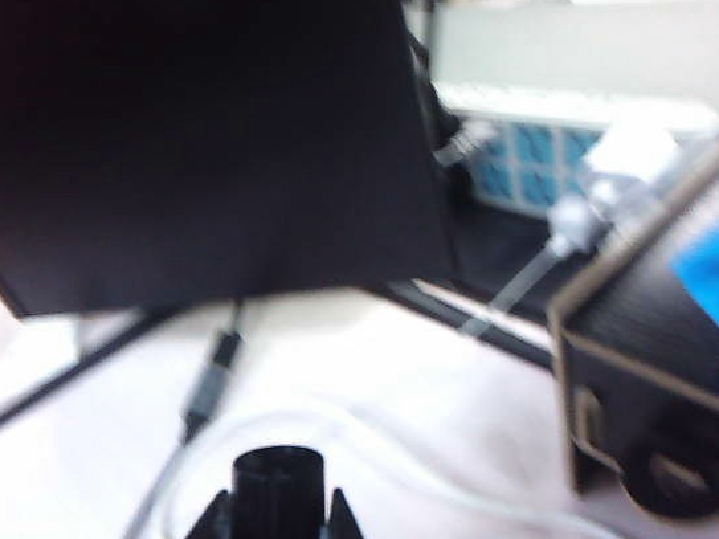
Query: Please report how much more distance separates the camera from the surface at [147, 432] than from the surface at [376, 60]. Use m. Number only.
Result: 0.104
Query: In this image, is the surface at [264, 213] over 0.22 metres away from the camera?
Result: Yes
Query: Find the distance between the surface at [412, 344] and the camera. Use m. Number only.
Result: 0.416
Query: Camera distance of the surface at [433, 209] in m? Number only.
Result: 0.357
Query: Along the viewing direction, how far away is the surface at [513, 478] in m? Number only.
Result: 0.315
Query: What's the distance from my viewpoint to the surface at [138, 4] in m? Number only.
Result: 0.309
